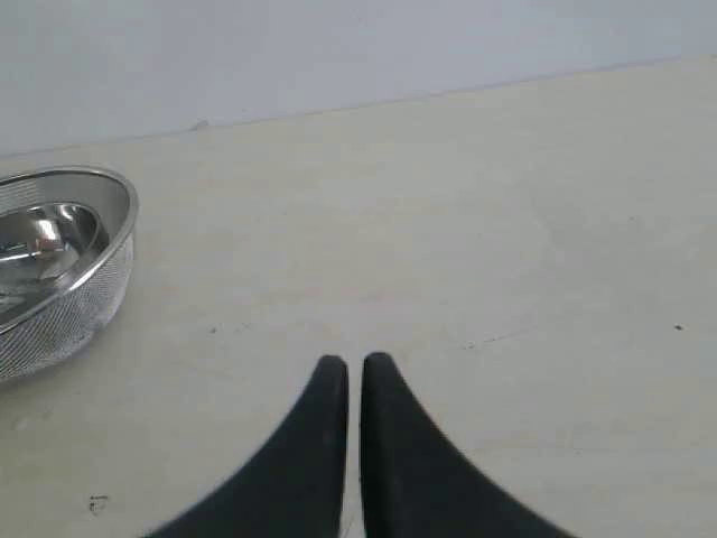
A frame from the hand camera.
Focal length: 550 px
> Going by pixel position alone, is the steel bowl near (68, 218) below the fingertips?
No.
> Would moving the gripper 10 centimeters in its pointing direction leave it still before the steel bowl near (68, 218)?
yes
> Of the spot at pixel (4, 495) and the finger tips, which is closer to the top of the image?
The finger tips are closer to the top edge than the spot at pixel (4, 495).
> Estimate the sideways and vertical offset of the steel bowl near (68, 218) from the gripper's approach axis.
It's 8.2 inches to the left and 2.1 inches down.
